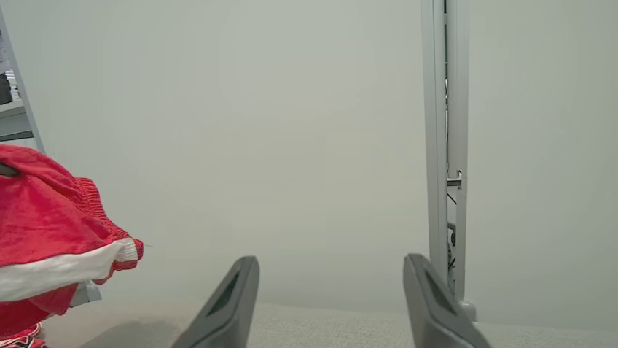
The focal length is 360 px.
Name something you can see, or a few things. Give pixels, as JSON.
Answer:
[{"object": "garment", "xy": [13, 234]}]

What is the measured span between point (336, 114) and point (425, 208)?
0.240m

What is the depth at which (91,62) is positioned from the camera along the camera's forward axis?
87.6 cm

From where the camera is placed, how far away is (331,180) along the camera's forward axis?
716 mm

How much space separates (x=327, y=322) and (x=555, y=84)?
0.503m

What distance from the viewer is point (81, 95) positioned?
2.970ft

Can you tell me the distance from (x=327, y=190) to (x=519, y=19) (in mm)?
419

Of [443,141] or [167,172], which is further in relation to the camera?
[167,172]

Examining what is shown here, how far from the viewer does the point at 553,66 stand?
55.9 cm

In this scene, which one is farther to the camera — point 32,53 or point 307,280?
point 32,53

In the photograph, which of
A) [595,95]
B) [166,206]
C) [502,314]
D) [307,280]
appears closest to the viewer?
[595,95]

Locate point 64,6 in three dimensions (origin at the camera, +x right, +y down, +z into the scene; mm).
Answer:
(-543, -368, 877)

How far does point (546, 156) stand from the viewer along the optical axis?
0.578m

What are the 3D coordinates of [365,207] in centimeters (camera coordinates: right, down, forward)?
(11.1, 6.6, 69.8)

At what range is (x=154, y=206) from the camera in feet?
2.920

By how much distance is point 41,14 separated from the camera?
2.972 ft

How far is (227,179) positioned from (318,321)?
1.451ft

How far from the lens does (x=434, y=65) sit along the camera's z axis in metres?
0.625
